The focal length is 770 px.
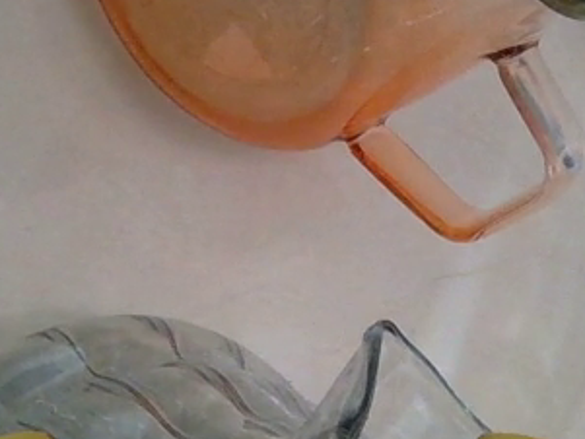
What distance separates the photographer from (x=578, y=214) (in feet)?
0.935

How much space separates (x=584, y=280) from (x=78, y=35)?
0.203 m

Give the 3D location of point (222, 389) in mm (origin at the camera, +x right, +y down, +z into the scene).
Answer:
(-17, 40, 182)

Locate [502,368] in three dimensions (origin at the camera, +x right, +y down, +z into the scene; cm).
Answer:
(6.7, 4.7, 24.9)

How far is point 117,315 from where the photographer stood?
166mm

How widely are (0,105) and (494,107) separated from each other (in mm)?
166

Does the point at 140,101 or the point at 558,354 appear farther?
the point at 558,354

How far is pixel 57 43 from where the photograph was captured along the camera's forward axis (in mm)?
163

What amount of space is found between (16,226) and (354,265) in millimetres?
94

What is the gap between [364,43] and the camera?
14.4cm

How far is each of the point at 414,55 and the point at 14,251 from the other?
88mm

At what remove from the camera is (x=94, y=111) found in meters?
0.167

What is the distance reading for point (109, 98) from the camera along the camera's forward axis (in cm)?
16.9

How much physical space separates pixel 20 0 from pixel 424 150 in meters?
0.127

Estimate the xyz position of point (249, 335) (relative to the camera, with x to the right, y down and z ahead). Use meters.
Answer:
(-0.011, 0.028, 0.188)

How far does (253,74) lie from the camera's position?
0.161m

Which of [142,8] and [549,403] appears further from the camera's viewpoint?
[549,403]

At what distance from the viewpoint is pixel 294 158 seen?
0.202m

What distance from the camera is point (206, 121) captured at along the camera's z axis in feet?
0.577

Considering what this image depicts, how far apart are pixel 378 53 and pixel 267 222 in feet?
0.208

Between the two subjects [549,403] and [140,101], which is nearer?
[140,101]
